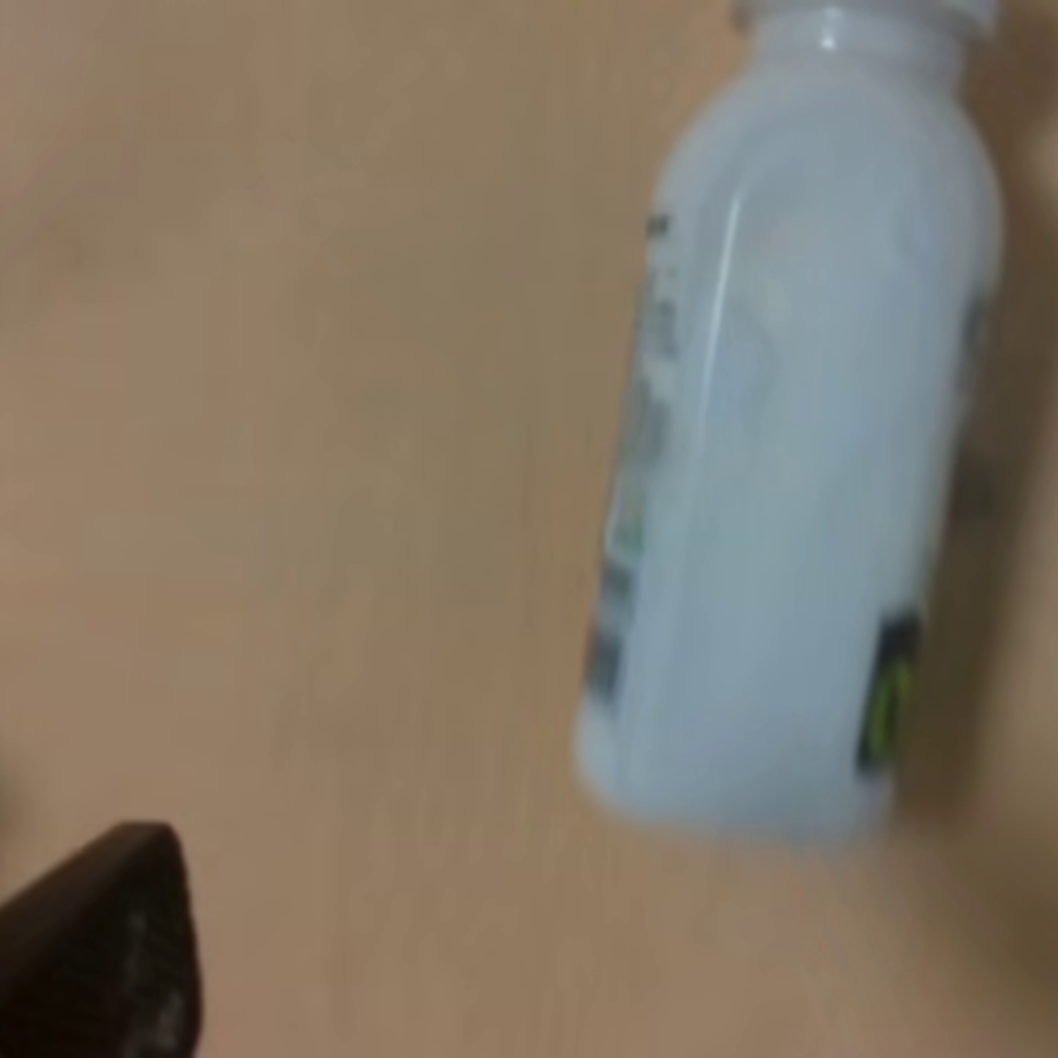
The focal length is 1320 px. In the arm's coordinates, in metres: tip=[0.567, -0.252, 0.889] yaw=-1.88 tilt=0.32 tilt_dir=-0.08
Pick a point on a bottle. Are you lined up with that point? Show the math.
Bottle: pixel (825, 232)
Spot straight below the gripper: (713, 686)
Gap right in the image ≈ 0.017 m
Gap up in the image ≈ 0.071 m
Image right, in the arm's axes = (cos(yaw), sin(yaw)) = (cos(-1.88), sin(-1.88)) = (-0.304, -0.953)
Image up, in the arm's axes = (-sin(yaw), cos(yaw)) = (0.953, -0.304)
Move = gap right × image right + gap up × image up = 0.017 × (-0.304, -0.953) + 0.071 × (0.953, -0.304) = (0.062, -0.038) m
New position = tip + move = (0.567, -0.252) + (0.062, -0.038) = (0.629, -0.290) m
Length of the move = √(0.062² + (-0.038)²) = 0.073 m
Lined up (within 0.02 m)? 0.073 ≥ 0.02, so no
